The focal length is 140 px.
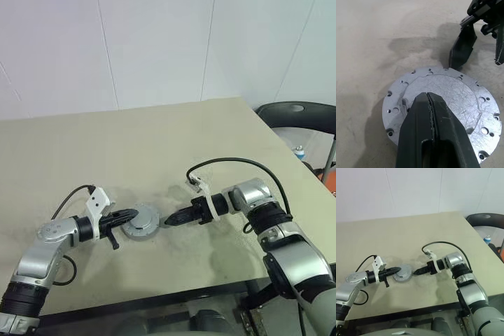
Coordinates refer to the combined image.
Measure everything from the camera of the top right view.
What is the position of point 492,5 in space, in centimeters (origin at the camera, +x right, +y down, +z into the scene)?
(7.9, -8.5, 15.1)

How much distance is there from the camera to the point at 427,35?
233 millimetres

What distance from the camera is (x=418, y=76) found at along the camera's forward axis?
0.412 ft

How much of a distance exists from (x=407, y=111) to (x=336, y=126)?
7.2cm

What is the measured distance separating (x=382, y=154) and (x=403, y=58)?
0.12m

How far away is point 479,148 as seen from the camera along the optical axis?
8.8 centimetres

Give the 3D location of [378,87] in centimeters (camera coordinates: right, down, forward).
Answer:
(-4.7, 0.4, 15.4)

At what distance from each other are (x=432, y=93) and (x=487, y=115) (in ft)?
0.15

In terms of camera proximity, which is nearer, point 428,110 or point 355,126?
point 428,110

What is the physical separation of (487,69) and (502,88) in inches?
1.34

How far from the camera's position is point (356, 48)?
0.20m

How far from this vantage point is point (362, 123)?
0.410 feet

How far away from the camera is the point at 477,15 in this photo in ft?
0.58

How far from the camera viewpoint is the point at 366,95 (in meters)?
0.15

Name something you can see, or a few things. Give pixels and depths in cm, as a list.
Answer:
- lid (453, 94): 11.1 cm

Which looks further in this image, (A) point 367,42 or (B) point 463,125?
(A) point 367,42

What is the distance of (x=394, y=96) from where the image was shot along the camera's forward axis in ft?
0.37
